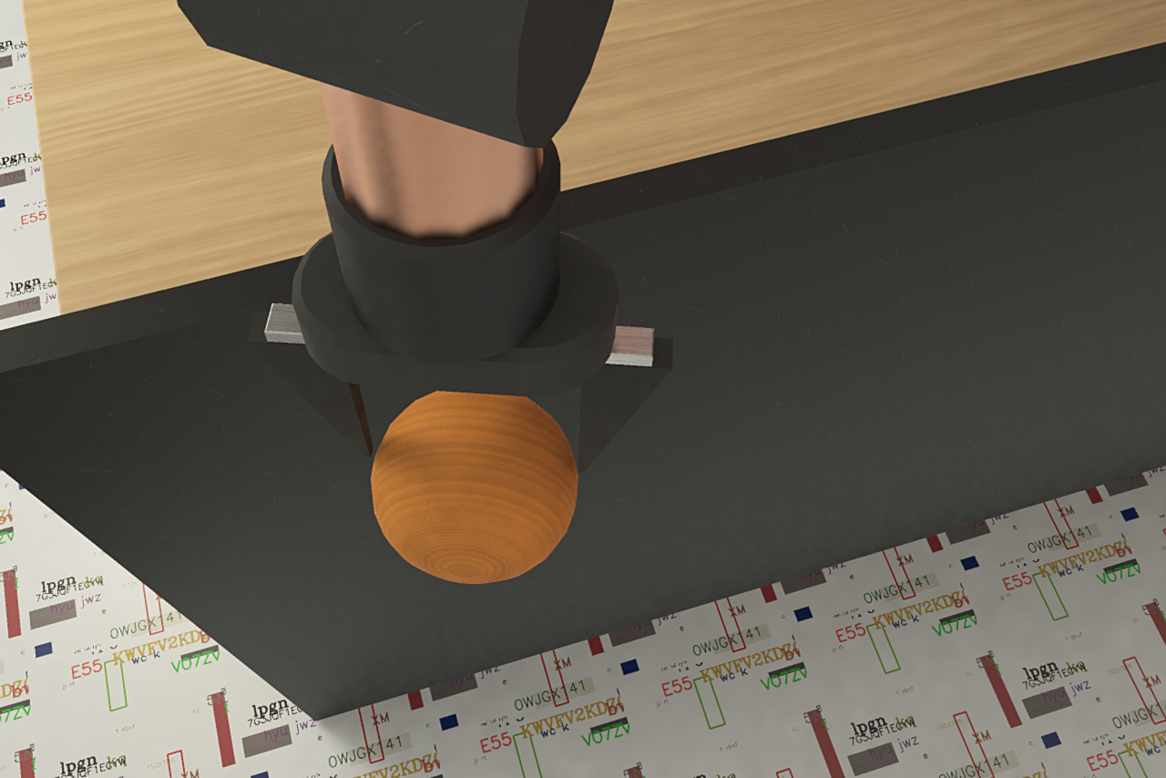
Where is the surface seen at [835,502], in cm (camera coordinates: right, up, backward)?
(22.6, -10.1, -102.4)

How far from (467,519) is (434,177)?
0.560ft

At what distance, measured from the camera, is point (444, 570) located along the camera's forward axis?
439 mm

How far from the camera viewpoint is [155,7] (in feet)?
2.462

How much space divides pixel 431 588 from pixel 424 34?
70.7cm

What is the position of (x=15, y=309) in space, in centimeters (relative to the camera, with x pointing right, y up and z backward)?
(-68.4, 9.6, -138.4)

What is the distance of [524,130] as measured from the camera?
24.6cm

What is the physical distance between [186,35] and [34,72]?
0.317ft

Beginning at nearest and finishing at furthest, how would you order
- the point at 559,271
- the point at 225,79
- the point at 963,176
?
the point at 559,271 → the point at 963,176 → the point at 225,79

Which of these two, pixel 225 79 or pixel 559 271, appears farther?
pixel 225 79

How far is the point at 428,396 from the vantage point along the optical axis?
0.446 m

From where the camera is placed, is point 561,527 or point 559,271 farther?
point 561,527

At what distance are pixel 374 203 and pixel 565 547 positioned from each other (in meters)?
0.636

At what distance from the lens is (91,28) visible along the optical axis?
743 millimetres

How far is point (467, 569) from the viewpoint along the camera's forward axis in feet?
1.432

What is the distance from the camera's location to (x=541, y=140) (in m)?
0.263

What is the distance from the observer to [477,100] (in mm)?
237

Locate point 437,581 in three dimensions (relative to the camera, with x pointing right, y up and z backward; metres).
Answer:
(-0.112, -0.149, -0.884)

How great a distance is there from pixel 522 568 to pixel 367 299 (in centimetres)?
15.8

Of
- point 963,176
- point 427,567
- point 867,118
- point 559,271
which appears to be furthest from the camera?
point 963,176

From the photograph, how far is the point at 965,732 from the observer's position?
1179 millimetres

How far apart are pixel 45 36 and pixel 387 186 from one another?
0.571m

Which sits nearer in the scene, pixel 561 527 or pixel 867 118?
pixel 561 527
